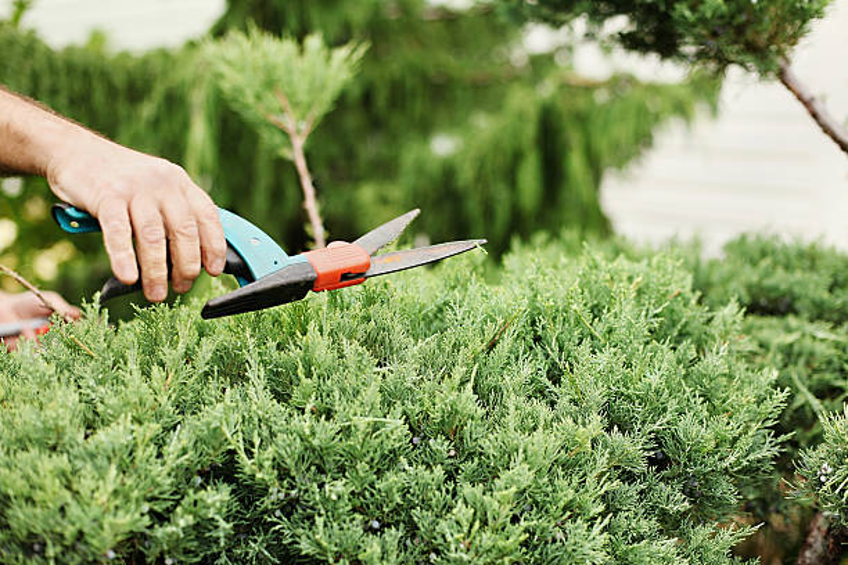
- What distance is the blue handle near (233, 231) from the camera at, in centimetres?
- The depth is 65.9 cm.
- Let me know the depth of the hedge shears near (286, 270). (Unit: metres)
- Estimated at 0.622 m.
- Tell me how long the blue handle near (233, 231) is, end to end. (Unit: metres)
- I'd guess 0.191 m.
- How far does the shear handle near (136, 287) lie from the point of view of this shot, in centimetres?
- The camera is 64.4 cm from the shear handle near (136, 287).
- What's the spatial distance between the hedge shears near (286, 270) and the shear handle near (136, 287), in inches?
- It comes to 4.6 in.
